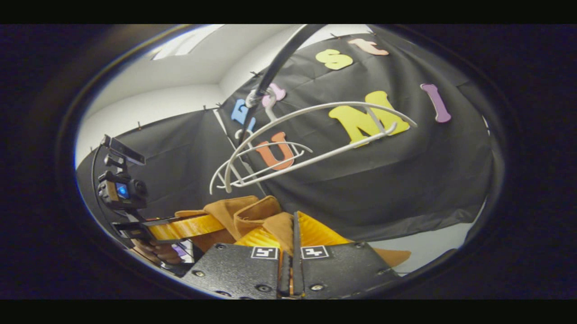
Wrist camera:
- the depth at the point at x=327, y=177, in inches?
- The camera is separated from the point at x=327, y=177 by 35.1 inches.
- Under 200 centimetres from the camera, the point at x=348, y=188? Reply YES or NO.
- YES
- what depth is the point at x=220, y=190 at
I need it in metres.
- The camera sees the point at x=220, y=190 at a depth of 0.939 metres.
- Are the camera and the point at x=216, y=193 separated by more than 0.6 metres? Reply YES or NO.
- YES
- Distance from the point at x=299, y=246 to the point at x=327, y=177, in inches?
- The distance separating the point at x=327, y=177 and the point at x=299, y=246 is roughly 33.4 inches.
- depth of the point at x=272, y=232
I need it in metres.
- The distance between the lens and the point at x=272, y=232 is 0.099 metres.
